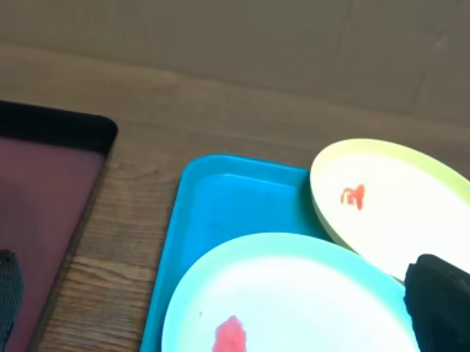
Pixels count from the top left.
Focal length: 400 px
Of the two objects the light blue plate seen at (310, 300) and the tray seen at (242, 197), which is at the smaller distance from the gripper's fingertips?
the light blue plate
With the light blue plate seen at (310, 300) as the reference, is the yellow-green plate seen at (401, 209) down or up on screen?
up
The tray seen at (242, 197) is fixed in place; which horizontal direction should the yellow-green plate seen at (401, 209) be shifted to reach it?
left
